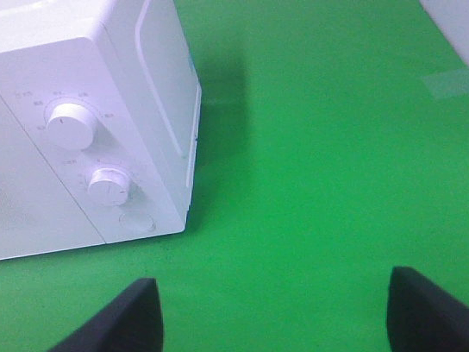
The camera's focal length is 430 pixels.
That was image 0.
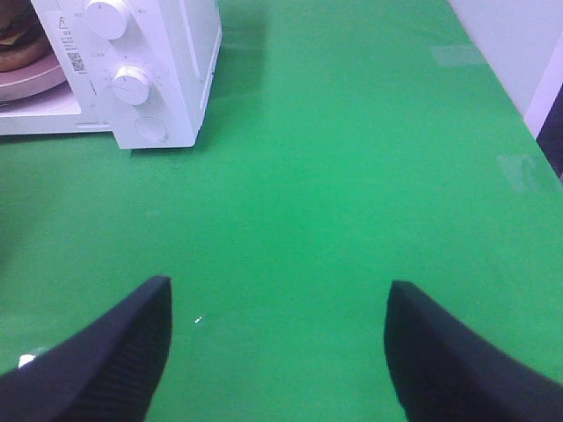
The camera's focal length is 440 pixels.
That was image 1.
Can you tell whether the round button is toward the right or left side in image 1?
left
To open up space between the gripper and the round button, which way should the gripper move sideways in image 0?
right
